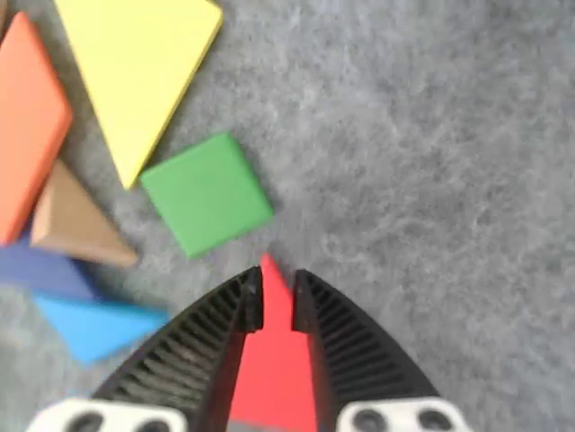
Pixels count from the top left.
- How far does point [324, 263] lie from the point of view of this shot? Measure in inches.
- About 6.4 in.
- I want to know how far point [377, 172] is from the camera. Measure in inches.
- It's 6.1 in away.
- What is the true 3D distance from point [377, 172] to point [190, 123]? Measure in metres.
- I get 0.072 m.
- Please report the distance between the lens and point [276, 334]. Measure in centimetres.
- Somewhere near 16.1 cm.
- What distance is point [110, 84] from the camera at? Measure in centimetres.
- It's roughly 13.6 cm from the lens.
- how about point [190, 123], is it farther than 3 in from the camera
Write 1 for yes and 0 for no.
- 1
